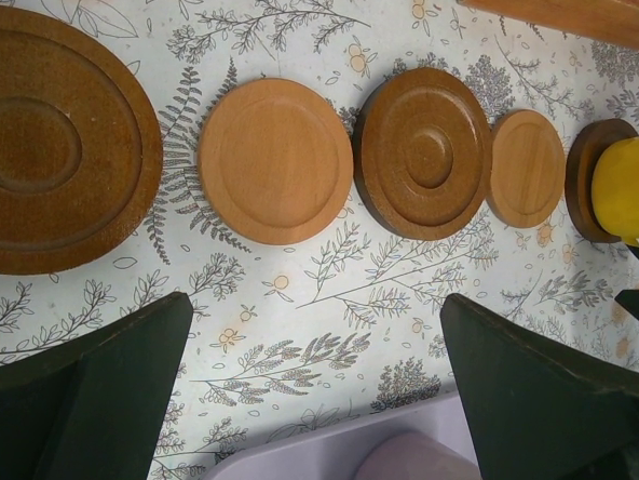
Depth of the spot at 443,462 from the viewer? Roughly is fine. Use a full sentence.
The estimated depth of the spot at 443,462 from the camera is 10 inches.

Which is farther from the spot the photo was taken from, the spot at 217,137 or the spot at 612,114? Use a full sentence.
Out of the spot at 217,137 and the spot at 612,114, the one further from the camera is the spot at 612,114.

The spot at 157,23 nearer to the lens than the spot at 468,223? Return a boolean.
true

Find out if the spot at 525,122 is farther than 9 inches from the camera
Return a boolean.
true

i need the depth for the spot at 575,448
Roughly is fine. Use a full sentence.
As far as I can tell, the spot at 575,448 is 3 inches from the camera.

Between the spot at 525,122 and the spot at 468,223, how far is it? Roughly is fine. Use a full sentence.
The segment joining the spot at 468,223 and the spot at 525,122 has a length of 4 inches.

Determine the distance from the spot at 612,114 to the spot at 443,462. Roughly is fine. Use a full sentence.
The distance from the spot at 612,114 to the spot at 443,462 is 13 inches.

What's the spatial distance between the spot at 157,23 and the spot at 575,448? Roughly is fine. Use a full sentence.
The distance from the spot at 157,23 to the spot at 575,448 is 9 inches.

